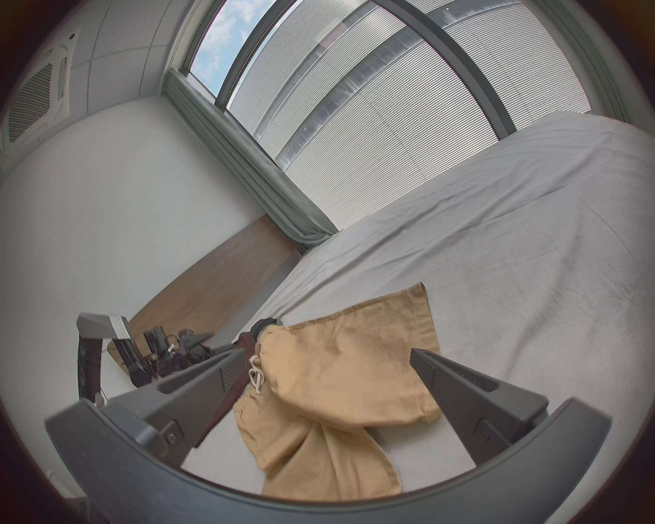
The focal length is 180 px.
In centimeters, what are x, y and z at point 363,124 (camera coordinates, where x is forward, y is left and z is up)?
(88.9, -21.9, 83.3)

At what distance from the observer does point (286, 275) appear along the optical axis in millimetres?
1308

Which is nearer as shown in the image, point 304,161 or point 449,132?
point 449,132

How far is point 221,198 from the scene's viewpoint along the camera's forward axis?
121.7 centimetres

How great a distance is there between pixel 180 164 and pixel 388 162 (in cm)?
157.6

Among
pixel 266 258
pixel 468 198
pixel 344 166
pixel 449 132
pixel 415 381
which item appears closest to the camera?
pixel 415 381

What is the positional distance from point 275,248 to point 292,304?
752 mm

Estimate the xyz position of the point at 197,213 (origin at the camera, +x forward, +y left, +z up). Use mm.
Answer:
(1054, 926, 350)

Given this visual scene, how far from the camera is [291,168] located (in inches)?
48.80

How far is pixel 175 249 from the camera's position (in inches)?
35.03

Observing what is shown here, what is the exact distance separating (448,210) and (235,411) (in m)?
0.794

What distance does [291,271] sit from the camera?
1.268 metres

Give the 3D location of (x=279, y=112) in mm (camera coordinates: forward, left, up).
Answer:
(1010, 347, 1086)

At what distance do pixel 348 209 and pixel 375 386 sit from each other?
1203 mm

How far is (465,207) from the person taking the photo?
38.9 cm

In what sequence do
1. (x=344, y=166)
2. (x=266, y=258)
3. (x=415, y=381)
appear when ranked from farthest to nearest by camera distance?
1. (x=266, y=258)
2. (x=344, y=166)
3. (x=415, y=381)

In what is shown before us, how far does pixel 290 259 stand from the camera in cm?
138.1

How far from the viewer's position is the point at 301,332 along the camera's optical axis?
1.563ft

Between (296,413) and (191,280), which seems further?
(191,280)

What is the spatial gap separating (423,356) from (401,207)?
2.685ft

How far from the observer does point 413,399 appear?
0.147 meters

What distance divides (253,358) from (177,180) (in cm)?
141.7

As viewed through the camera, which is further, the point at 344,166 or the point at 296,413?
the point at 344,166
